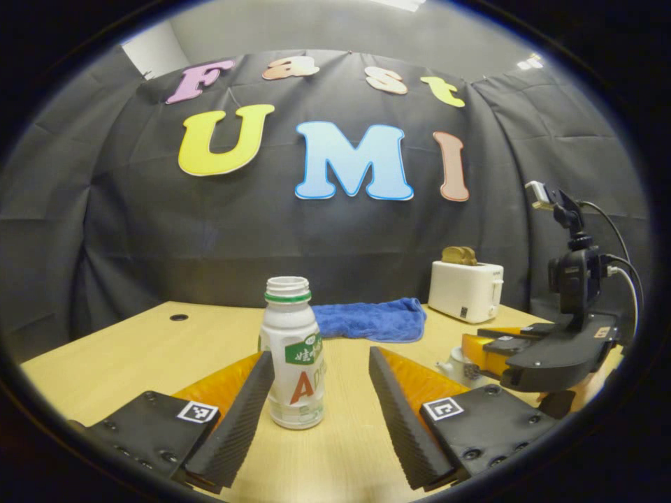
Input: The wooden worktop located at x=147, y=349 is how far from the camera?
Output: I'd estimate 296 millimetres.
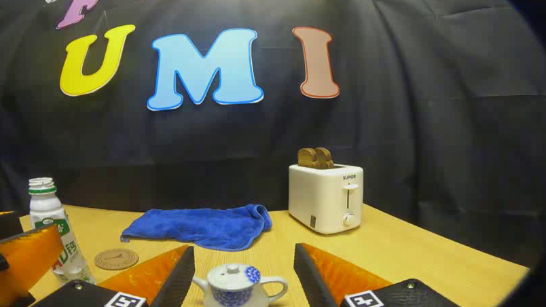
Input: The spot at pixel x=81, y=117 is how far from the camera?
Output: I'd estimate 521 millimetres.
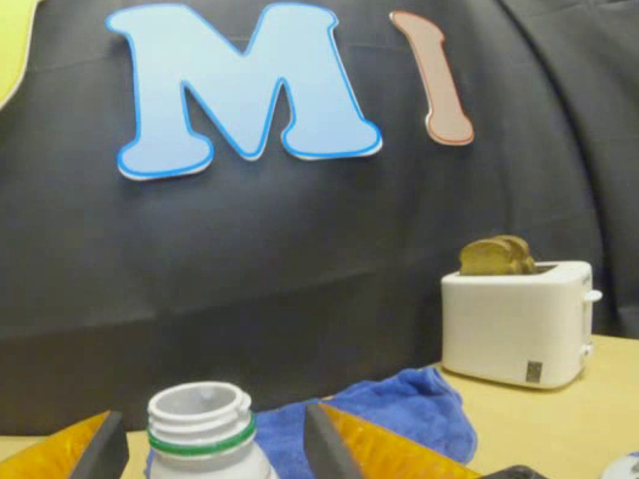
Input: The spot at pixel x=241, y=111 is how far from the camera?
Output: I'd estimate 492 millimetres.
